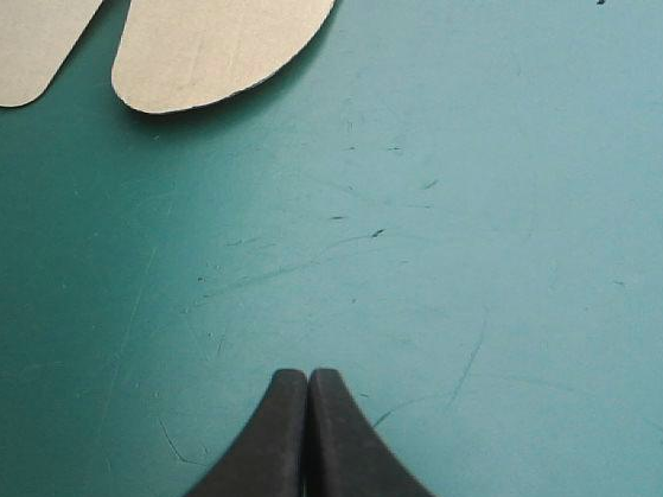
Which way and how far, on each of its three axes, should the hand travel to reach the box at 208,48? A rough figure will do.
left by 0.04 m / up by 0.07 m / forward by 0.18 m
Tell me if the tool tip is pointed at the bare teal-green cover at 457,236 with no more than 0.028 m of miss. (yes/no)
no
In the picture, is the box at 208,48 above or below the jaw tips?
above
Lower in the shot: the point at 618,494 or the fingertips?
the point at 618,494
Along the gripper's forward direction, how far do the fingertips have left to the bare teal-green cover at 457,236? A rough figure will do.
about 0.14 m
